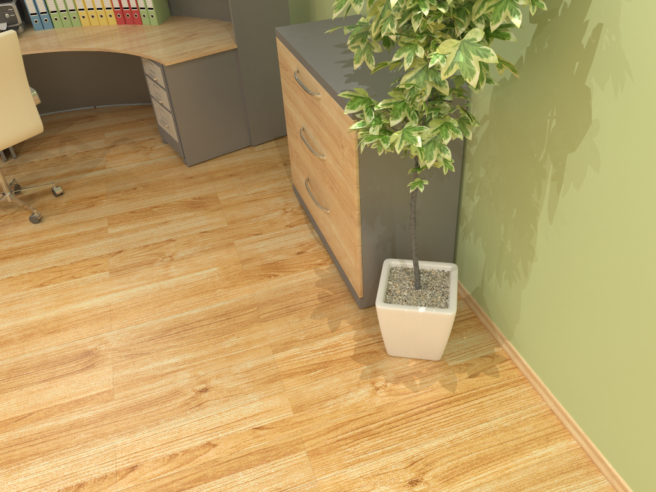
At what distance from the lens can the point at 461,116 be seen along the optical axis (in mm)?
1900

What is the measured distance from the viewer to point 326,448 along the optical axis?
6.66ft

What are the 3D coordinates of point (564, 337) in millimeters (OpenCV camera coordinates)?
(808, 314, 1940)

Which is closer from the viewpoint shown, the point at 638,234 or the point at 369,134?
the point at 638,234

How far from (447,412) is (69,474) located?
138cm

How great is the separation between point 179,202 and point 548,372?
2294 millimetres

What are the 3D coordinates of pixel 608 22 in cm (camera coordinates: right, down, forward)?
(71, -56, 143)

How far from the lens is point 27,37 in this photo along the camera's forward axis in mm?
3974

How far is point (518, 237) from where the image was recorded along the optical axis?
2065 millimetres

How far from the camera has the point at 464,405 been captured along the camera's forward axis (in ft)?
7.02

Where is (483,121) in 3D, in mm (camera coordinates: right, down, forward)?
(575, -462, 2104)

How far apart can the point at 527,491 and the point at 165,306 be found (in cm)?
173

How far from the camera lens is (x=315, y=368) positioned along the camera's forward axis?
7.65ft

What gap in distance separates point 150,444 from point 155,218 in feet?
5.09

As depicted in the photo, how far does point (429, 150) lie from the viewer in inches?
67.4

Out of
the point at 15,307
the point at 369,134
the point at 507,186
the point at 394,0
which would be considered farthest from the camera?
the point at 15,307

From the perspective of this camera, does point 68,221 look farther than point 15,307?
Yes

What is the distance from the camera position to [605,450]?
1.87 metres

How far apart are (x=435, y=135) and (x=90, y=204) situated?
2514 mm

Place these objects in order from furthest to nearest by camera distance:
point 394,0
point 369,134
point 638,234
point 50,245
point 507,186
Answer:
point 50,245
point 507,186
point 369,134
point 638,234
point 394,0

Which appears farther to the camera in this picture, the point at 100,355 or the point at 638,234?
the point at 100,355

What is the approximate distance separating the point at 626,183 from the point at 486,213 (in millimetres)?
760

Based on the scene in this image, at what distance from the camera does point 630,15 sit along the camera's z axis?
136 cm
